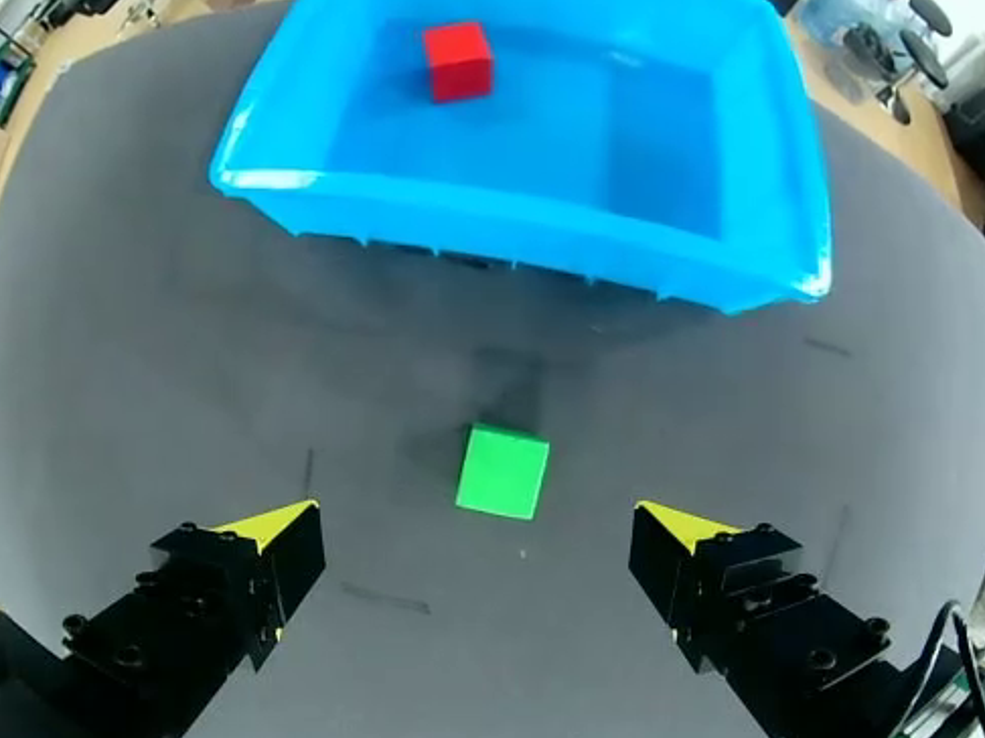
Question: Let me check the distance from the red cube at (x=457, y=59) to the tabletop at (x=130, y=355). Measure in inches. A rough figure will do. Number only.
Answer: 9

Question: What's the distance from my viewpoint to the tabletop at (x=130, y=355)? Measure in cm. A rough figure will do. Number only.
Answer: 18

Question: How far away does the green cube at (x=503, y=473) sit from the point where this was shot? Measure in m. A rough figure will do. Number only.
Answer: 0.15

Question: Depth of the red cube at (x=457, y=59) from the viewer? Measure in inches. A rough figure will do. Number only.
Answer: 6

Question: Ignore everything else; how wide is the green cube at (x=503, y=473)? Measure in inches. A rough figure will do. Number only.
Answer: 1

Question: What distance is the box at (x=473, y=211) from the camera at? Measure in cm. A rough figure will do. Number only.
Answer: 12

